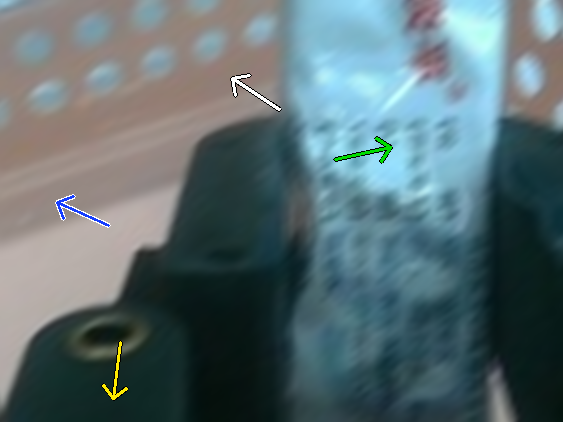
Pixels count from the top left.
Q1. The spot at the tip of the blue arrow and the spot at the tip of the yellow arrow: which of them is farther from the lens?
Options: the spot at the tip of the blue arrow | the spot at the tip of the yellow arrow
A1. the spot at the tip of the blue arrow

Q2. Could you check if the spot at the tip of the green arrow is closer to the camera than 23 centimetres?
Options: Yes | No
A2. Yes

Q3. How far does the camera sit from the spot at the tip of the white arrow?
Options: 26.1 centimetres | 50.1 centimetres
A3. 26.1 centimetres

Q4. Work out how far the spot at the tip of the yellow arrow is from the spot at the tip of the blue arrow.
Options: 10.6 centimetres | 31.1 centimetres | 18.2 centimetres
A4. 18.2 centimetres

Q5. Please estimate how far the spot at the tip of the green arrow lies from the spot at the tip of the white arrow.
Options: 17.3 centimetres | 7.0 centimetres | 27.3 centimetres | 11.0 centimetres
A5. 17.3 centimetres

